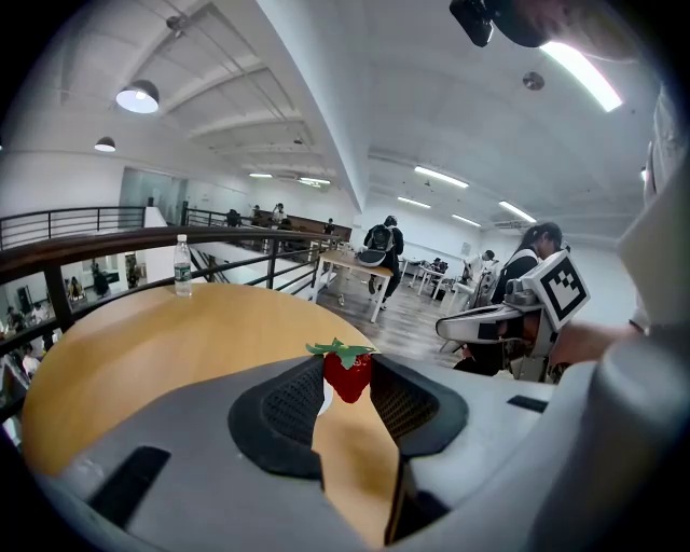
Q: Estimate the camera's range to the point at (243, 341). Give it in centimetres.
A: 40.2 cm
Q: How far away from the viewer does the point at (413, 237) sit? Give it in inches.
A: 220.1 in
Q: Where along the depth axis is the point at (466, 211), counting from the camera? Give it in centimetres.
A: 516.6 cm
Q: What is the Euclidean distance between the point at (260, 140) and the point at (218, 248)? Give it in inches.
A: 144.5 in
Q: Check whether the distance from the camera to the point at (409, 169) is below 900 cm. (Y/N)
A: Y
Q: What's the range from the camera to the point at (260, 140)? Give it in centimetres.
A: 394.9 cm
